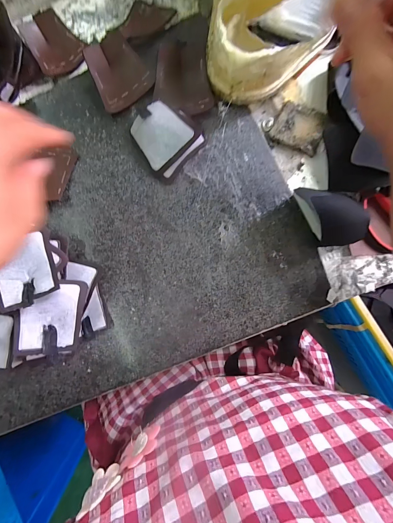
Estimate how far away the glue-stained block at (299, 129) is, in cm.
32.9
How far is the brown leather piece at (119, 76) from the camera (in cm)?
31.9
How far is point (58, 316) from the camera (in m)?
0.280
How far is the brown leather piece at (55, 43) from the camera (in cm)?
34.8
